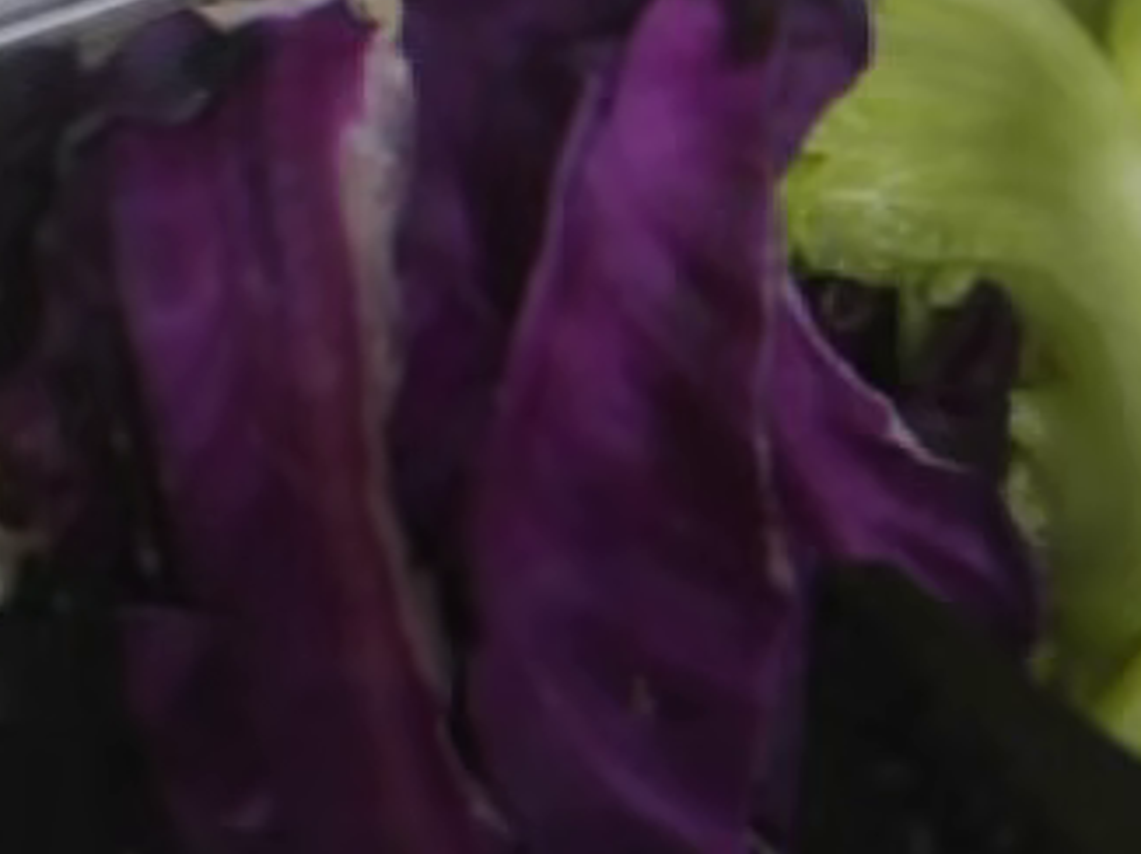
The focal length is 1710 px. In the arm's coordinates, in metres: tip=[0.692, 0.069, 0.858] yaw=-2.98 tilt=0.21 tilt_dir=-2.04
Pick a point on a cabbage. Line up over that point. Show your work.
Cabbage: pixel (484, 586)
Going straight down, the gripper lands at: (426, 564)
Error right in the picture ≈ 0.005 m
Error up in the picture ≈ -0.002 m
Picture right, in the arm's axes = (cos(yaw), sin(yaw)) = (cos(-2.98), sin(-2.98)) = (-0.987, -0.161)
Picture up, in the arm's axes = (-sin(yaw), cos(yaw)) = (0.161, -0.987)
Move = error right × picture right + error up × picture up = 0.005 × (-0.987, -0.161) + (-0.002) × (0.161, -0.987) = (-0.005, 0.001) m
Goal = tip + move = (0.692, 0.069) + (-0.005, 0.001) = (0.687, 0.070) m
Length of the move = √((-0.005)² + 0.001²) = 0.005 m
Lined up already (within 0.02 m)? 0.005 < 0.02, so yes
